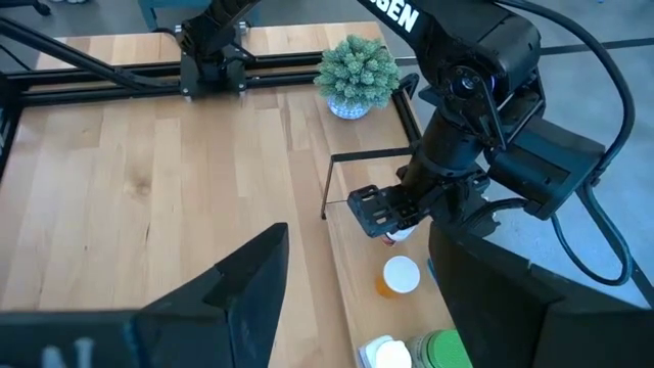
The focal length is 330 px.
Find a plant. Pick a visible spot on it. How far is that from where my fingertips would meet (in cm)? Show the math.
Where the fingertips would meet: at (357, 237), depth ≈ 10.9 cm
Plant: at (357, 74), depth ≈ 56.1 cm
Ahead = object depth - fingertip depth = 56.1 - 10.9 = 45.2 cm
Right of the fingertips ≈ 4.3 cm
Down from the fingertips ≈ -20.2 cm
Distance = √(ahead² + right² + down²) = √(45.2² + 4.3² + (-20.2)²) = 49.7 cm
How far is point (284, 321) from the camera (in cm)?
47.7
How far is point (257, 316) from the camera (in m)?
0.075
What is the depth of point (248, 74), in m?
0.692
